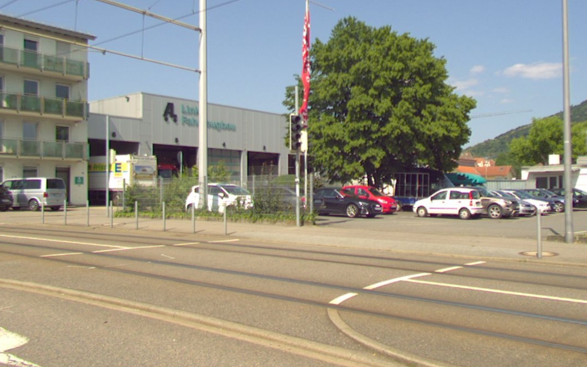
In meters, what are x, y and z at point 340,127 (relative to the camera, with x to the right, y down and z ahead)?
(2.89, -3.35, 34.95)

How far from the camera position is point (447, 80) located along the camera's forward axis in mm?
35176

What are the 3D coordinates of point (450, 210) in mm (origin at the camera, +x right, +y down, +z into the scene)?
(7919, 1312, 28546)

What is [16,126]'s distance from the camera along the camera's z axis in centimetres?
3679

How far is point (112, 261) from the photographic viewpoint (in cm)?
1066

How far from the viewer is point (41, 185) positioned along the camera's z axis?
33.1 m

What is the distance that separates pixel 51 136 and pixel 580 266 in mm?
35920

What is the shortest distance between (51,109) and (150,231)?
22.2 metres

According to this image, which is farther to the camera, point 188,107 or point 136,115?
point 188,107

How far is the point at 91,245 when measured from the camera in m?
14.2

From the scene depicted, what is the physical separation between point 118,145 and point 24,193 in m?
13.6

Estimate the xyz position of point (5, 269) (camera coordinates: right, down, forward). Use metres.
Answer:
(-4.99, 1.44, 9.97)

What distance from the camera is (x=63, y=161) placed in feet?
124

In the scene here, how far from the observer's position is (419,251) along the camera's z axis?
12306 mm

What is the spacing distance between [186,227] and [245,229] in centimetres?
255

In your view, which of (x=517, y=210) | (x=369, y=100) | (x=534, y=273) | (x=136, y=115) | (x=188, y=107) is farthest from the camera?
(x=188, y=107)

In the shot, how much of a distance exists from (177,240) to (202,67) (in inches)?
324

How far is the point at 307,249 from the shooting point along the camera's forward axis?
13.2 meters

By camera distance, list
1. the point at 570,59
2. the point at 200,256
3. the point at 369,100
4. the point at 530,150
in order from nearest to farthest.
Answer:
the point at 200,256
the point at 570,59
the point at 369,100
the point at 530,150

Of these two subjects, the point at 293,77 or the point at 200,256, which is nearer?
the point at 200,256

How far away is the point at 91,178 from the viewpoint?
4260cm

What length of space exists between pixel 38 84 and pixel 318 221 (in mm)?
27418

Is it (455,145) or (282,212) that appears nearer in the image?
(282,212)
